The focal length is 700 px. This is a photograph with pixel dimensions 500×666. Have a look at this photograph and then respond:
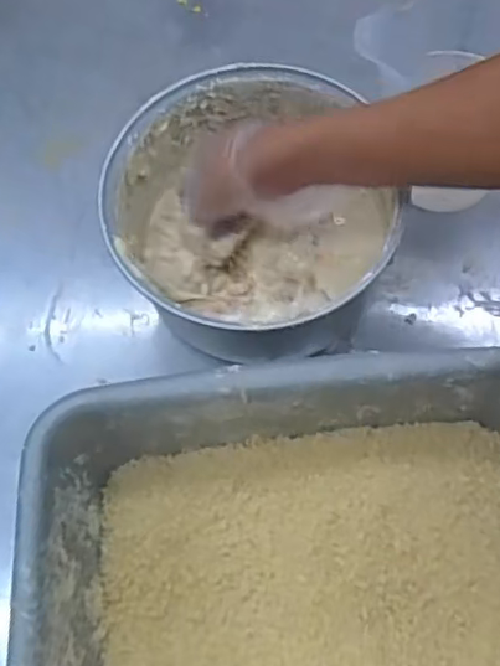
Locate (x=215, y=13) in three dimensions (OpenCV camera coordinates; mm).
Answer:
(-39, -358, 760)

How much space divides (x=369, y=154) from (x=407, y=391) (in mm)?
158

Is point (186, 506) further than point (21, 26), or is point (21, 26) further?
point (21, 26)

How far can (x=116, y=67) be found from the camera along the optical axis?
2.472ft

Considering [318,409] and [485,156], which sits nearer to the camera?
[485,156]

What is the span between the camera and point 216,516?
509 millimetres

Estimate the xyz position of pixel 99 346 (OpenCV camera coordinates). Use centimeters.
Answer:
(-12.9, 1.0, 62.8)

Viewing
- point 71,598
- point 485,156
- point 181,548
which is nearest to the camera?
point 485,156

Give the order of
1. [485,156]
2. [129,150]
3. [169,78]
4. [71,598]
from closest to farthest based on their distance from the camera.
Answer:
[485,156] → [71,598] → [129,150] → [169,78]

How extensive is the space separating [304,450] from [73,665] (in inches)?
7.41

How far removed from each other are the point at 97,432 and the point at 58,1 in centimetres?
56.9

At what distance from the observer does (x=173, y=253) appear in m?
0.587

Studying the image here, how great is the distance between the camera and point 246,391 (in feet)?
1.472

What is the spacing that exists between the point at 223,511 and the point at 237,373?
11.5cm

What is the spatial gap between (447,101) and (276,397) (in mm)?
214

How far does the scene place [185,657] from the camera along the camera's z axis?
0.491 meters

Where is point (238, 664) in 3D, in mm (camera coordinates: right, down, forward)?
(-6, 215, 488)

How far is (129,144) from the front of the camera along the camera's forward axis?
56.0cm

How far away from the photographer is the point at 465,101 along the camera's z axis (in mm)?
403

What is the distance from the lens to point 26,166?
2.342 ft

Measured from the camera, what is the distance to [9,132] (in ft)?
2.397

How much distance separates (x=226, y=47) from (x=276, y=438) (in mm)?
458

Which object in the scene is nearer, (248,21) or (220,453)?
(220,453)
